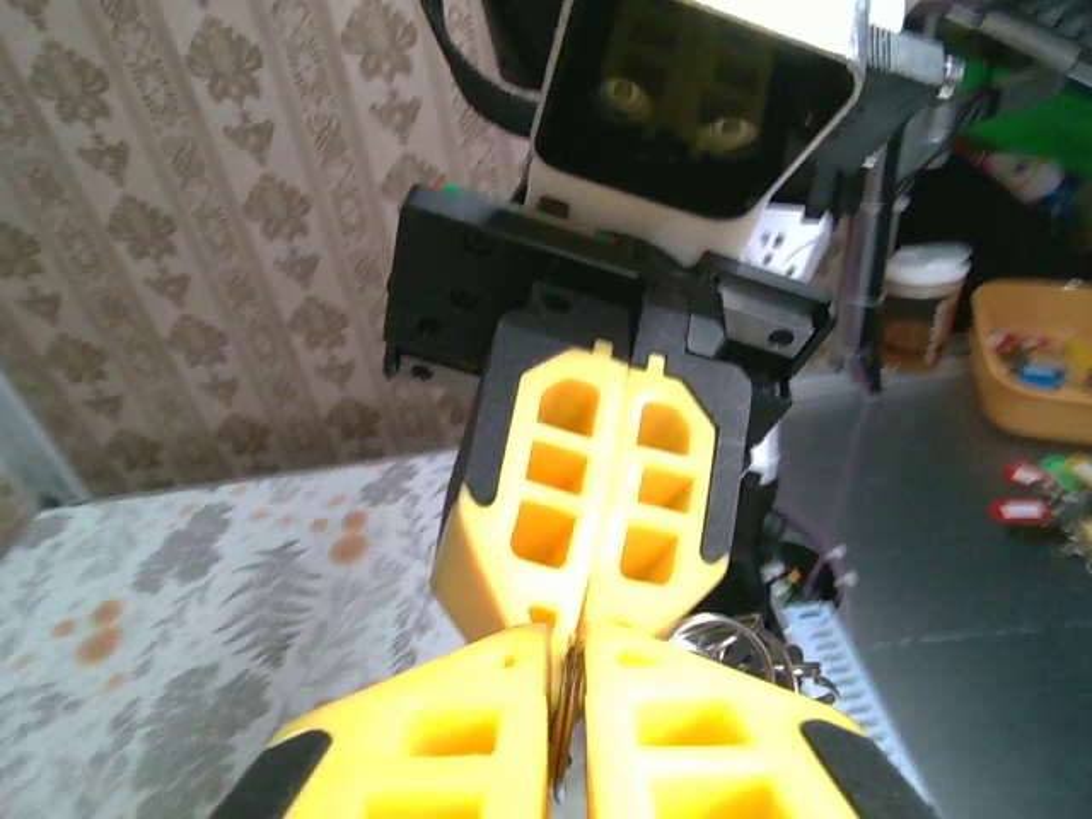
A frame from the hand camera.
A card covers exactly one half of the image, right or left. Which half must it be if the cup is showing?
left
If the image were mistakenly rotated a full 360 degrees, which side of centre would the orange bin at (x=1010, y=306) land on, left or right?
right
